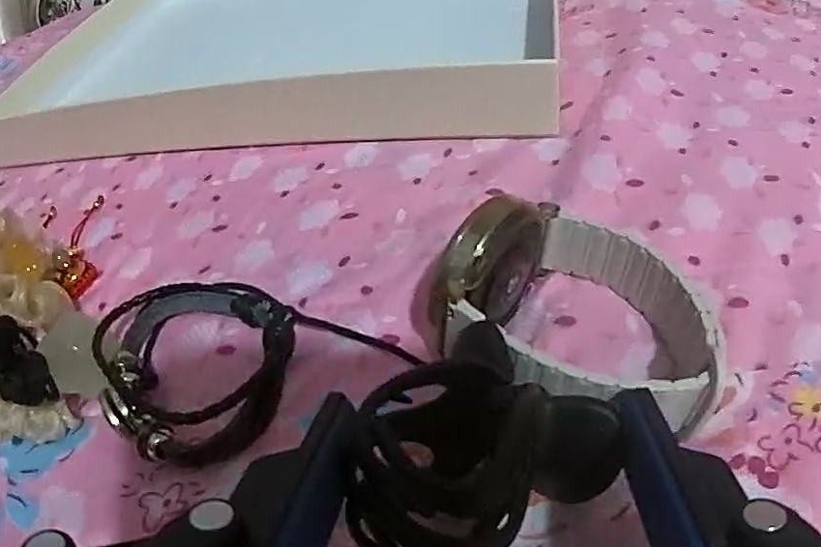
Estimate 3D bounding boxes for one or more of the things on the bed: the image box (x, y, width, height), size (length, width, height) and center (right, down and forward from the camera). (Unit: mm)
1. black cord bracelet: [92, 283, 330, 183], [107, 61, 17], [-61, 26, 163] mm

